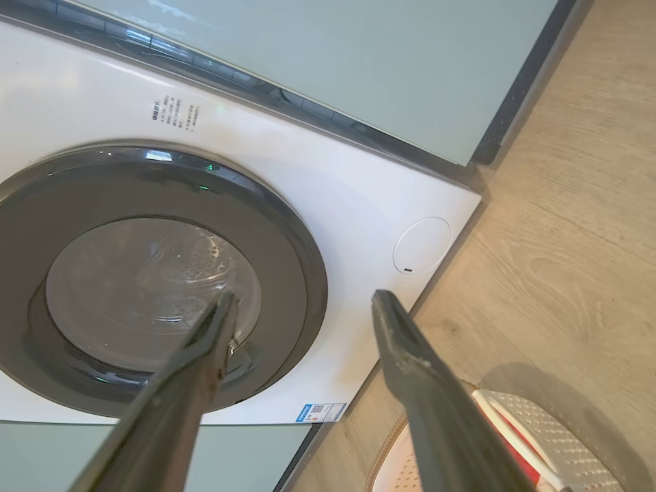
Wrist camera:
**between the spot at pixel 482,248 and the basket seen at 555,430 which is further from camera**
The spot at pixel 482,248 is the more distant one.

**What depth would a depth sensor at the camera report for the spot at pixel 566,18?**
50 cm, roughly.

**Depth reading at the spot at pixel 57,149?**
It's about 35 cm away.

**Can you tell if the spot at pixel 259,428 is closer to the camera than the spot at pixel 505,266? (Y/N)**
N

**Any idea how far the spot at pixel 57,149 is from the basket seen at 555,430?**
Roughly 64 cm in a straight line.

